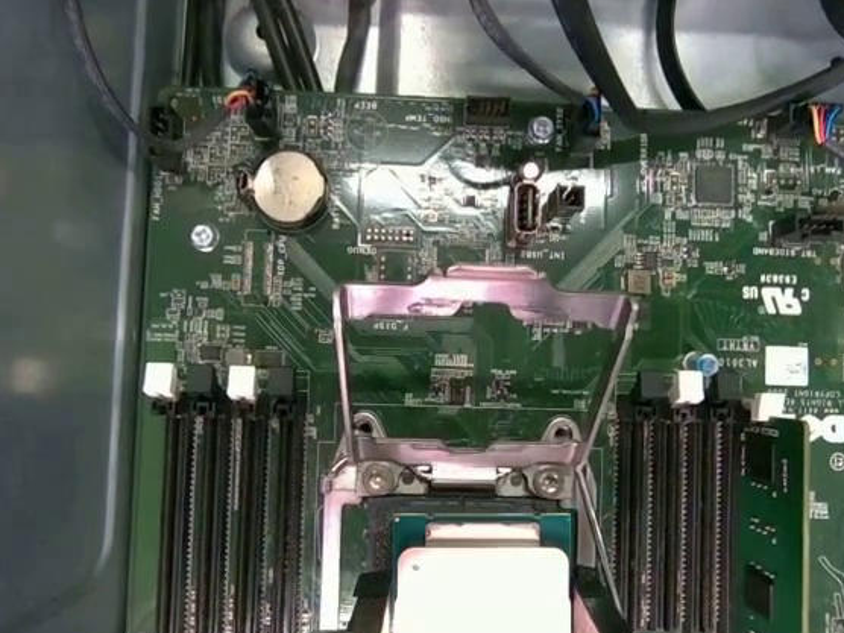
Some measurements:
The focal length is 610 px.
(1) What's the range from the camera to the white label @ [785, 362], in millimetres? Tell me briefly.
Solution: The camera sees the white label @ [785, 362] at a depth of 175 mm.
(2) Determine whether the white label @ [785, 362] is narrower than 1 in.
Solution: Yep.
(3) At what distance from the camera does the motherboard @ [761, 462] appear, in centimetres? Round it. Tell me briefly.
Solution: From the viewpoint of this photo, the motherboard @ [761, 462] is 16 cm away.
